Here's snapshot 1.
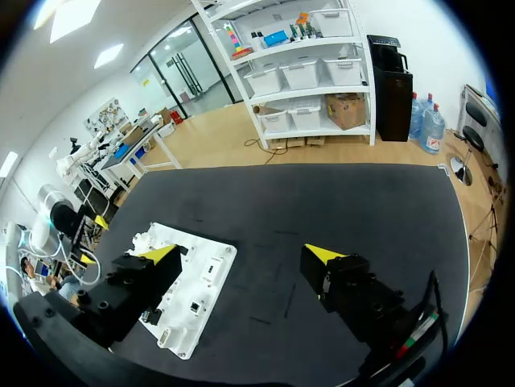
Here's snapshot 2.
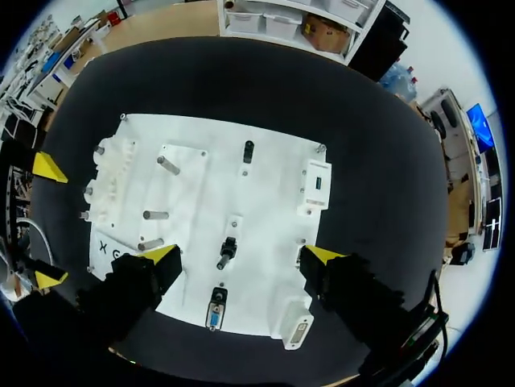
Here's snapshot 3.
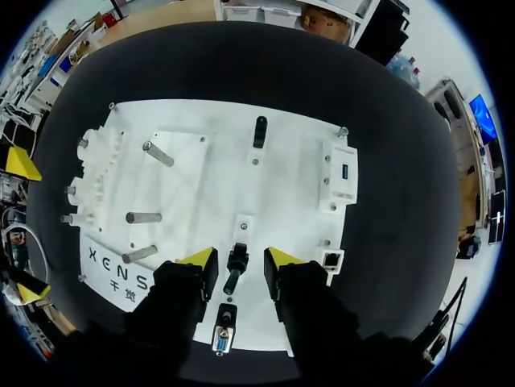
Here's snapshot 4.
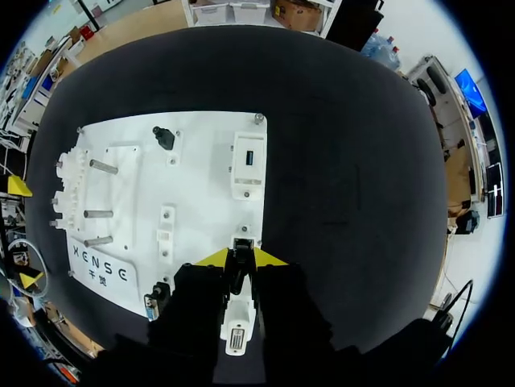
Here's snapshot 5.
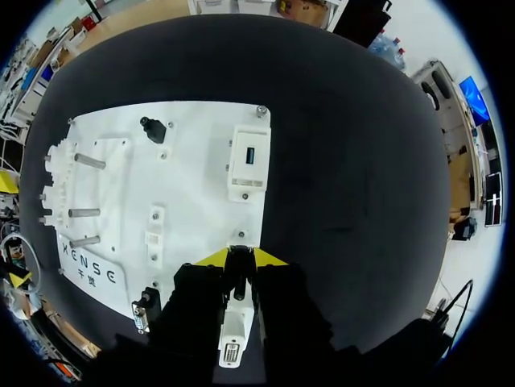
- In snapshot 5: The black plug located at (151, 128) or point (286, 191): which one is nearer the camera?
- Pretty sure it's the black plug located at (151, 128).
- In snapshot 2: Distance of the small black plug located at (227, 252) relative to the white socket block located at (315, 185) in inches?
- roughly 4.1 inches
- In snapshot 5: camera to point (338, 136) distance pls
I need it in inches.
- About 6.1 inches.
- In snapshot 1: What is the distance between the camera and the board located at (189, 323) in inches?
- I'd say 8.6 inches.
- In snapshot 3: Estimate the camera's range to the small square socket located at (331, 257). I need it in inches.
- I'd say 4.6 inches.
